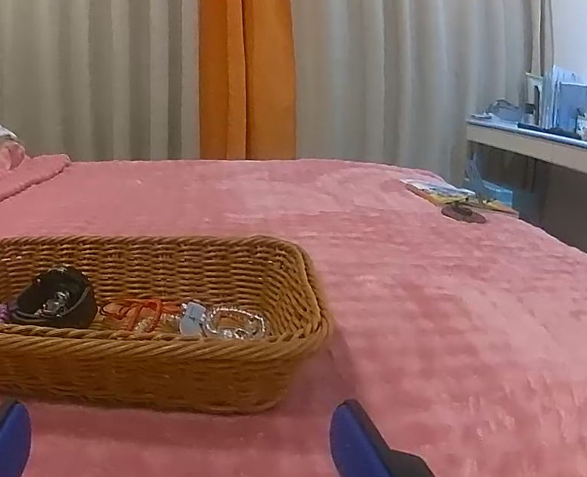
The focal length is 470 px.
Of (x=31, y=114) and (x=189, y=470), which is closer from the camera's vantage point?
(x=189, y=470)

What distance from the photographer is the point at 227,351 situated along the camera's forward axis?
225 mm

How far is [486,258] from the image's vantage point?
2.001ft

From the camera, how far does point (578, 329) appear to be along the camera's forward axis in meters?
0.412

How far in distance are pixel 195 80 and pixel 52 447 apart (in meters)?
1.917

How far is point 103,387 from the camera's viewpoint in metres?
0.248

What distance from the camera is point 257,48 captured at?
6.369 feet

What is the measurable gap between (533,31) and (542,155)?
986mm

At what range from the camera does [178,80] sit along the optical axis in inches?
75.40

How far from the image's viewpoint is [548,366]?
33.9cm

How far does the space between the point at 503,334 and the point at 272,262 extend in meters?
0.223

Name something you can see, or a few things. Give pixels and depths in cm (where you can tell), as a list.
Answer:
- orange cord [137, 312]
- wicker basket [111, 359]: 22.8 cm
- pink blanket [452, 329]: 39.6 cm
- clear beaded bracelet [237, 323]
- black watch [59, 296]

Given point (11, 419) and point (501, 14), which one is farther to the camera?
point (501, 14)

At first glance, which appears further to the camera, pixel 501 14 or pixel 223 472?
pixel 501 14

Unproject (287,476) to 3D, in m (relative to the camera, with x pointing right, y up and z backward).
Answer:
(0.002, -0.120, -0.216)

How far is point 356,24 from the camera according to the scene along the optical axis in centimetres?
199.3

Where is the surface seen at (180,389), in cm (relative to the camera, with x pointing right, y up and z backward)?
(-6.2, -8.5, -24.9)

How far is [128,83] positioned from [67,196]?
3.927ft
